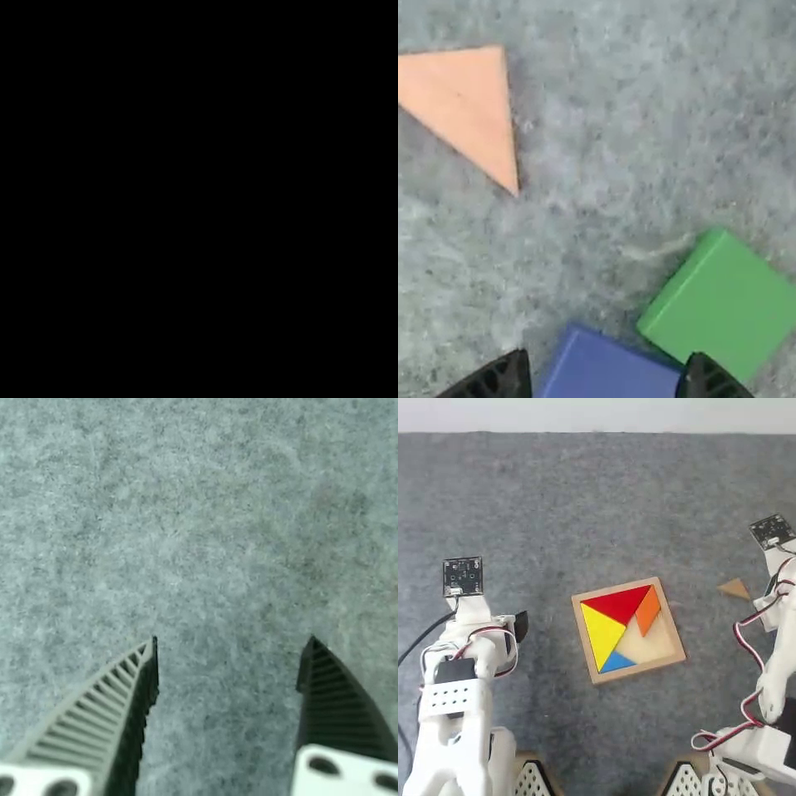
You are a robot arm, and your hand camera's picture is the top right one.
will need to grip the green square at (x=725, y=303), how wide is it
approx. 3.7 centimetres

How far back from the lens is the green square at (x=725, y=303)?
approx. 15.5 centimetres

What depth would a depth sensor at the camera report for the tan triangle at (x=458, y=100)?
approx. 13.2 centimetres

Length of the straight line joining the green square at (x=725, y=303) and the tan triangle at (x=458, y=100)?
approx. 8.6 centimetres

